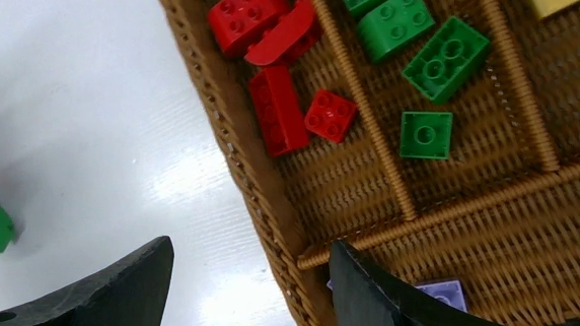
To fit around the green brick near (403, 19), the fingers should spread 33 millimeters.
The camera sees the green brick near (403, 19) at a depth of 271 millimeters.
